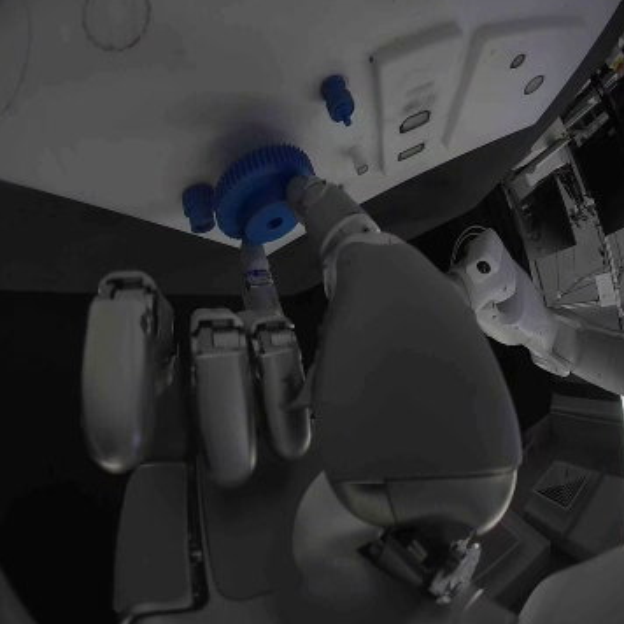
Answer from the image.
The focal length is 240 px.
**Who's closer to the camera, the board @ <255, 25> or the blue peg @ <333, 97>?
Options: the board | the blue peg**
the board

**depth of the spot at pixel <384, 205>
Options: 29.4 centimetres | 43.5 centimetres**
29.4 centimetres

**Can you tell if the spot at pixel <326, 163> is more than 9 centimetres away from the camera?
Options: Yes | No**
Yes

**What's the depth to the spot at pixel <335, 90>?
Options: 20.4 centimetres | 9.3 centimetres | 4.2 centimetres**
9.3 centimetres

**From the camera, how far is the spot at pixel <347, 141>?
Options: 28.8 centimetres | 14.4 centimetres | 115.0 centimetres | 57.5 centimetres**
14.4 centimetres

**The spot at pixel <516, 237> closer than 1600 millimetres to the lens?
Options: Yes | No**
Yes

